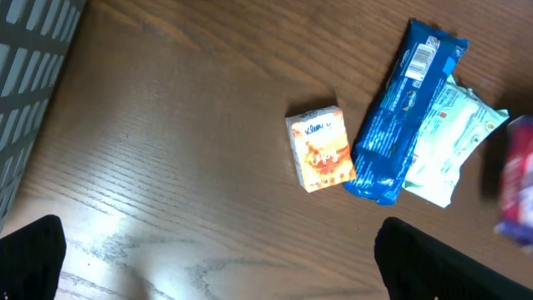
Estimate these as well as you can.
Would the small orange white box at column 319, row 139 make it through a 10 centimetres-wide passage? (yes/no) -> yes
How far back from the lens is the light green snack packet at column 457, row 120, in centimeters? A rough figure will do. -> 33 centimetres
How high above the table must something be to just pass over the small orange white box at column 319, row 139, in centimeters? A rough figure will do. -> 3 centimetres
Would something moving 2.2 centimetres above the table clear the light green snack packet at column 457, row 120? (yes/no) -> no
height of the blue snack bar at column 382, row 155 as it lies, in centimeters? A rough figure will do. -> 4 centimetres
